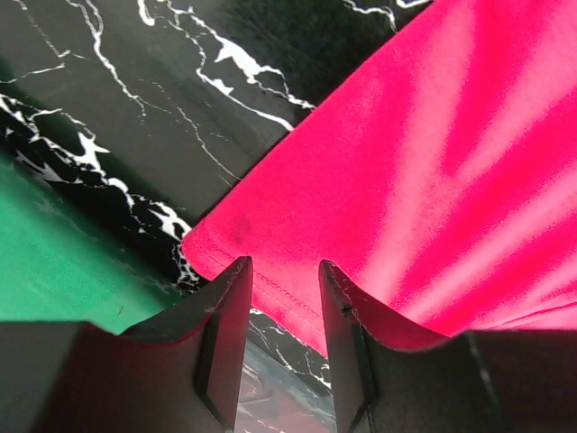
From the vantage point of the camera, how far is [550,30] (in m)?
0.091

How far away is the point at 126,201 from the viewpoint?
174mm

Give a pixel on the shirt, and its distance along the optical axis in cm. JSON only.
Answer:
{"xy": [433, 162], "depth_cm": 12.1}

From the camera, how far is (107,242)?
0.586 ft

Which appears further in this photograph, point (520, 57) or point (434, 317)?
point (434, 317)

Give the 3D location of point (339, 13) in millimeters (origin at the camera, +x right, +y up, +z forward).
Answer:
(15, 61, 103)

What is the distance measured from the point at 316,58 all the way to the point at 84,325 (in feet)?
0.337

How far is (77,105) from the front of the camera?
14.5 cm

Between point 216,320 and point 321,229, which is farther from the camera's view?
point 321,229

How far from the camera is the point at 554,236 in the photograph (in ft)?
0.414

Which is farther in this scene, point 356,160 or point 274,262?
point 274,262

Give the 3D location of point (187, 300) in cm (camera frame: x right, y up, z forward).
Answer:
(-2.7, -2.2, 9.4)

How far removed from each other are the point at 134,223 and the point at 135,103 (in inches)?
2.69

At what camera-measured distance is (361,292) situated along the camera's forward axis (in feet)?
0.337

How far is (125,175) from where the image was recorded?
16.3 centimetres

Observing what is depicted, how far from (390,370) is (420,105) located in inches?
3.48

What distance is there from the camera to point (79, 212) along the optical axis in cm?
17.7

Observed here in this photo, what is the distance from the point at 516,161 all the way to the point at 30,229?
20.9cm
